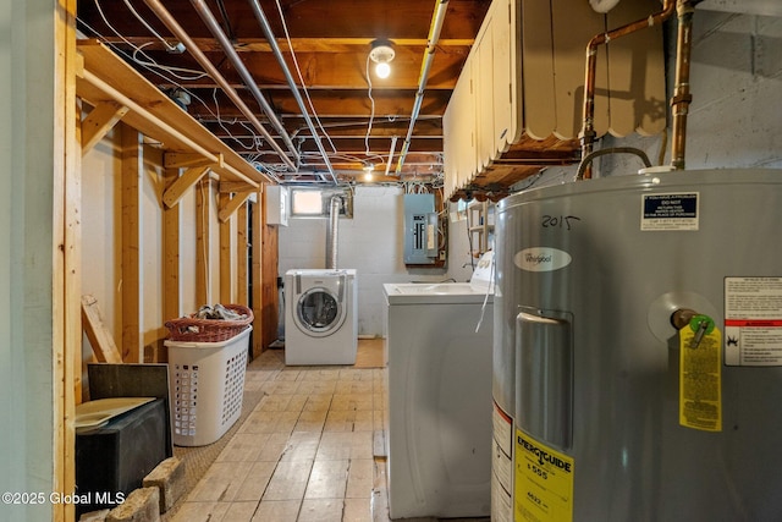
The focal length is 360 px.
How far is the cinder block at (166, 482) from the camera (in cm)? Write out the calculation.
Edges: (143, 486), (183, 461)
Actual span ≈ 21.7 cm
Span in the image = √((183 - 143)² + (486 - 461)²) = 47 px
Distance from the camera = focal length · actual span / span in the image = 360 · 21.7 / 47 = 166.2 cm
